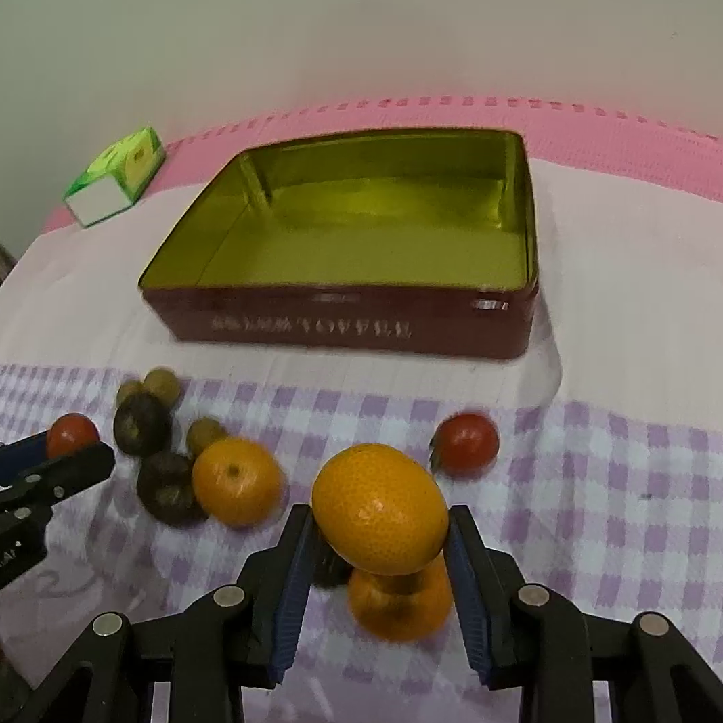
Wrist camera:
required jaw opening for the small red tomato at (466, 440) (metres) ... 0.029
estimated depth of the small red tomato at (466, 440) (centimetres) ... 17.1
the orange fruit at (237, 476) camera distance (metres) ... 0.172
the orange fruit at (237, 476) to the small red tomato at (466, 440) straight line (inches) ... 3.9
